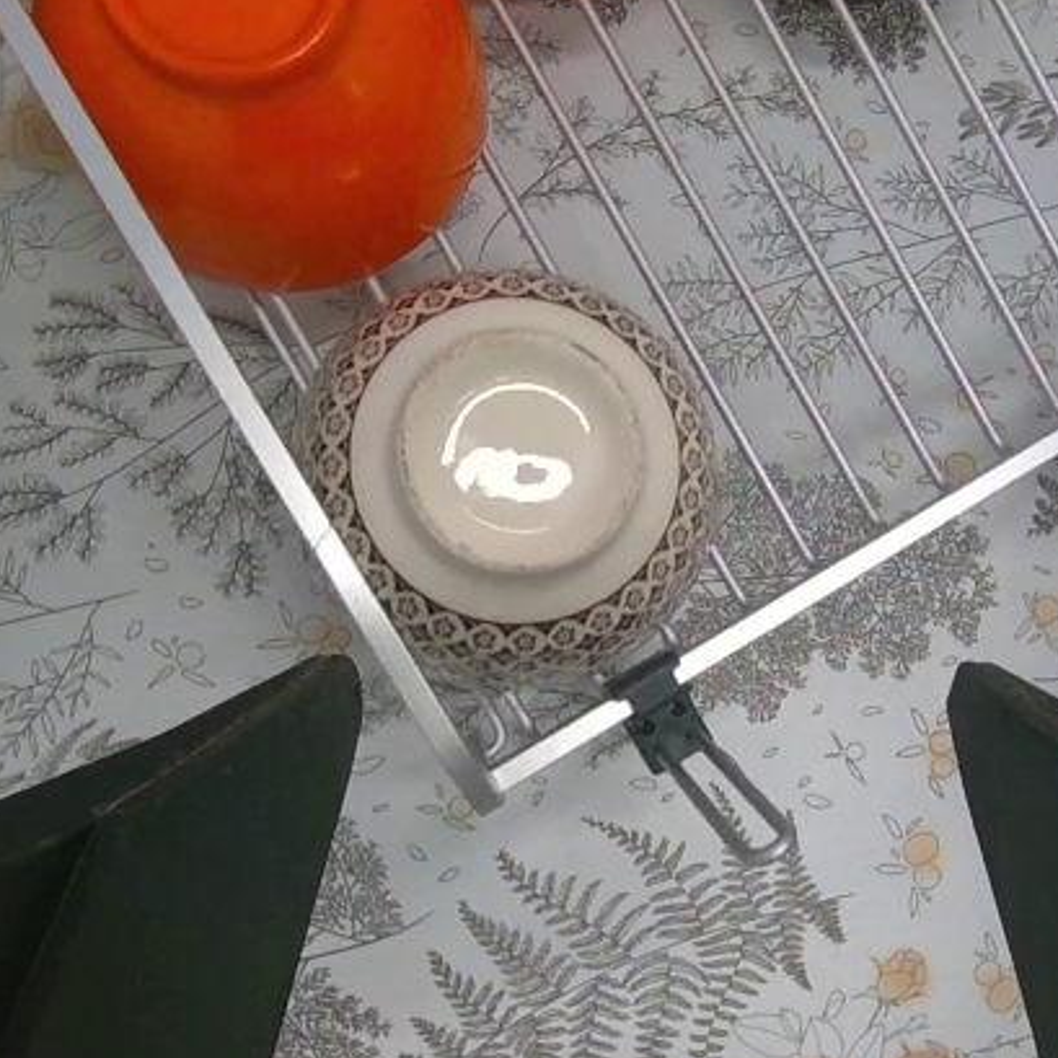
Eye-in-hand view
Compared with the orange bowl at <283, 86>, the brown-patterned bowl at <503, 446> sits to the right in the photo.
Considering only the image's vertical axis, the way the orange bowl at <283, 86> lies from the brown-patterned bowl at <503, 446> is up.
